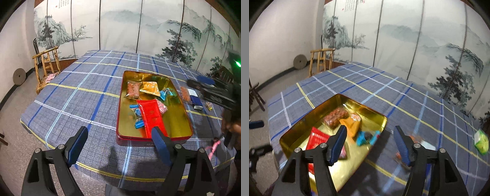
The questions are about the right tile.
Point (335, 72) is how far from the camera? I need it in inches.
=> ~21.4 inches
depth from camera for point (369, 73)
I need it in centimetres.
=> ~57.3 centimetres
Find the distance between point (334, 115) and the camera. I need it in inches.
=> ~9.9 inches
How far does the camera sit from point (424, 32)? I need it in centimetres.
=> ~65.6 centimetres
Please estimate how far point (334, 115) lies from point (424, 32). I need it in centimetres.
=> ~106.0 centimetres
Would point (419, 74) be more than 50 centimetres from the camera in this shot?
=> yes
